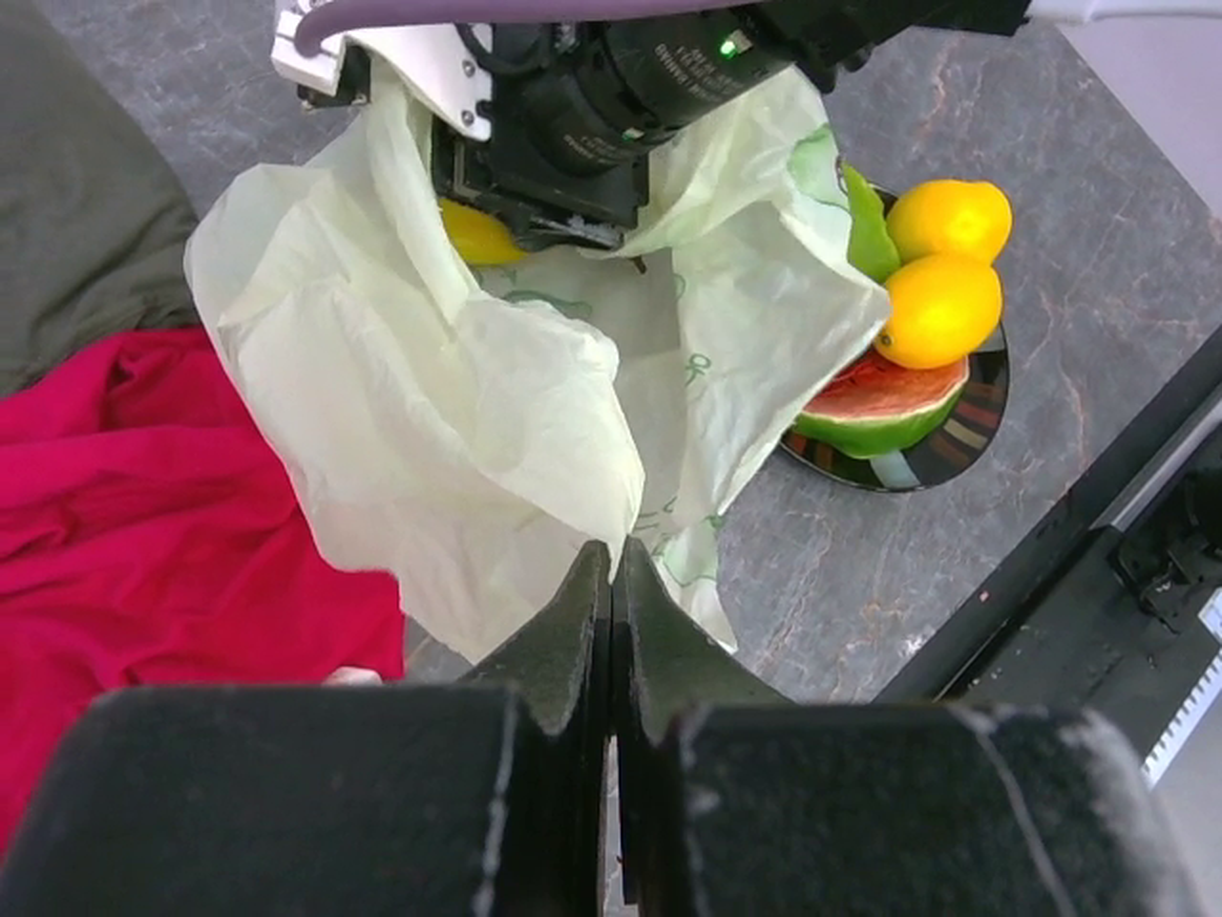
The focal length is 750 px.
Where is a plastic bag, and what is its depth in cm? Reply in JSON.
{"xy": [478, 488], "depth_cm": 17.6}
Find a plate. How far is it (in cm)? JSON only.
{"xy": [965, 434], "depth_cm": 48.0}
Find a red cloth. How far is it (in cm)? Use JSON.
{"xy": [159, 554], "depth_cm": 32.3}
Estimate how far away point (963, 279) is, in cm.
42.3
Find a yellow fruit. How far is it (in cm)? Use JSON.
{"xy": [944, 295], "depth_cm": 41.9}
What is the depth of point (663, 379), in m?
0.32
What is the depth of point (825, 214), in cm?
31.0
